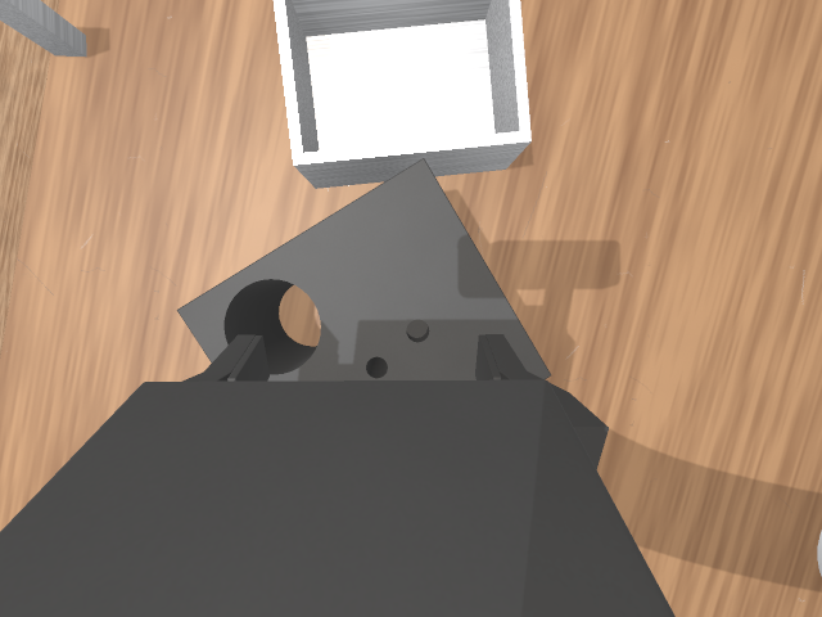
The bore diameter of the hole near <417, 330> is 1 cm.
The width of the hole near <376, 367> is 1 cm.
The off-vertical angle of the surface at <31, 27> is 1 degree.
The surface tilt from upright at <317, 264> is 90 degrees.
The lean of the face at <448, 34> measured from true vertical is 90 degrees.
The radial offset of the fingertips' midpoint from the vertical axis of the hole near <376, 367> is 1 cm.
